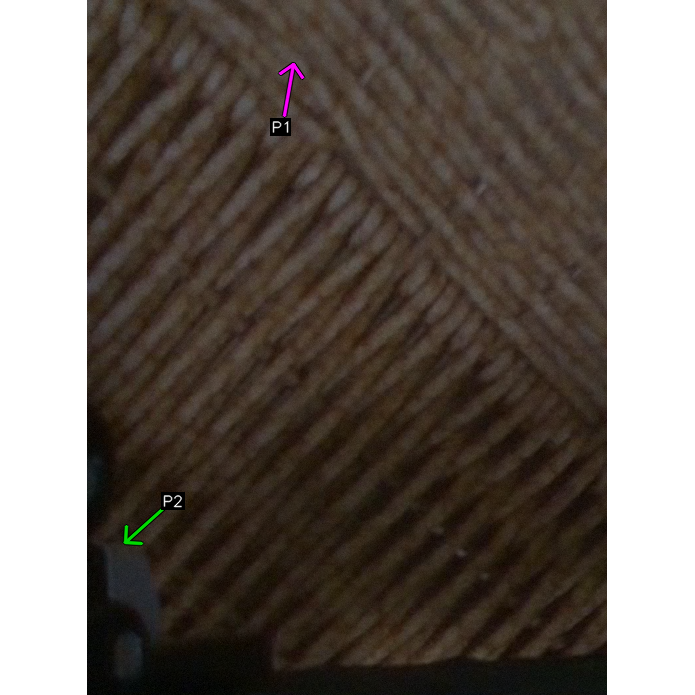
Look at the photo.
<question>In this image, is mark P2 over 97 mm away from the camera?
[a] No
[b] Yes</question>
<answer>b</answer>
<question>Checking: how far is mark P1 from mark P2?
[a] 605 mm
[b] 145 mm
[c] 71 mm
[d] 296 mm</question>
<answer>c</answer>
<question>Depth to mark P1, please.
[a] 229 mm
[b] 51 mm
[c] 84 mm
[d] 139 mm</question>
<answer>a</answer>
